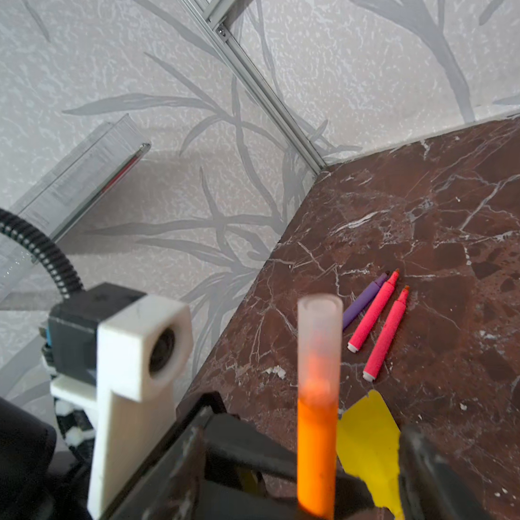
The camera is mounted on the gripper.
Q1. Want the purple pen at (366, 300) closer to the image centre? Push it from which side, left or right?
A1. right

Q2. In a right-to-left scan of the image, is the yellow toy shovel at (370, 442) met before or after the midpoint?
A2. before

